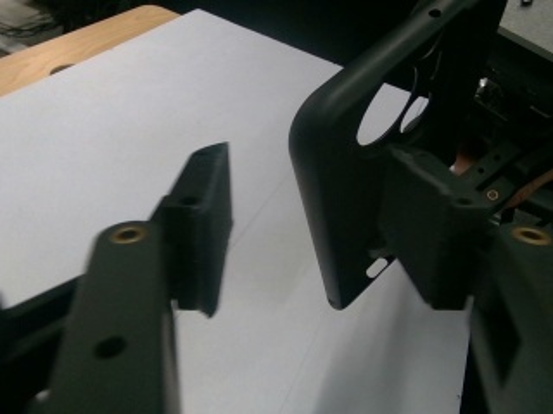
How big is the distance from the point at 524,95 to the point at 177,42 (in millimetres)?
471

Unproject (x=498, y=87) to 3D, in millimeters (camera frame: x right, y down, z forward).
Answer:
(118, -64, 196)

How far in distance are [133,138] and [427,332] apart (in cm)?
32.6

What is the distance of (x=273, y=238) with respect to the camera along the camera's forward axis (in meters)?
0.33

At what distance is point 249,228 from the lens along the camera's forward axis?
0.33m

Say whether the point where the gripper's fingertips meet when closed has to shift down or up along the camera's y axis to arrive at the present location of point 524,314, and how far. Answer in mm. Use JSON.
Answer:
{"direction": "down", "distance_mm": 24}

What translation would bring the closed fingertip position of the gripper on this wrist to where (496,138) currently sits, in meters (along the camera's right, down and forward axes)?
(0.112, -0.032, 0.091)

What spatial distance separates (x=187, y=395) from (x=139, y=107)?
0.31 m

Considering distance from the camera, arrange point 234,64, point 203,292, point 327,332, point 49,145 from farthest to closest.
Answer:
point 234,64, point 49,145, point 327,332, point 203,292

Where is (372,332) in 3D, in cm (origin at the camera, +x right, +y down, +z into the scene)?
(7.3, 9.5, 28.3)

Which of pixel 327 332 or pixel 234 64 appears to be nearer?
pixel 327 332

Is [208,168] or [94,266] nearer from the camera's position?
[94,266]

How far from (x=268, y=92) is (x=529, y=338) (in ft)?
1.50

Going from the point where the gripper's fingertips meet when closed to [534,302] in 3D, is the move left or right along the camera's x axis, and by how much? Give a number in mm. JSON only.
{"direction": "right", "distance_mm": 37}

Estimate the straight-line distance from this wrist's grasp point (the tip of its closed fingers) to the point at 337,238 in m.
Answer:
0.06

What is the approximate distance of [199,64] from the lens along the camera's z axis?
502 mm

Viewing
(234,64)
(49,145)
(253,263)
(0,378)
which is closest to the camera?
(0,378)

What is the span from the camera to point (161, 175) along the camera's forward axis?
0.36 meters

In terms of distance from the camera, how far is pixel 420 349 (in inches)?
11.04

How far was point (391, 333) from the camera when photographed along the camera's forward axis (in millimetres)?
285

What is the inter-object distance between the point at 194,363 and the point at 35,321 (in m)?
0.19

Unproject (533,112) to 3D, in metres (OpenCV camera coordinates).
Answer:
(0.131, -0.048, 0.188)

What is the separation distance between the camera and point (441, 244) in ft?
0.28

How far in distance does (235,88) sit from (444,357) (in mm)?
375

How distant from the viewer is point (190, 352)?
251mm

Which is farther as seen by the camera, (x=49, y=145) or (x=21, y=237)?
(x=49, y=145)

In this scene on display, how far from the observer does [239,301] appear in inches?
11.14
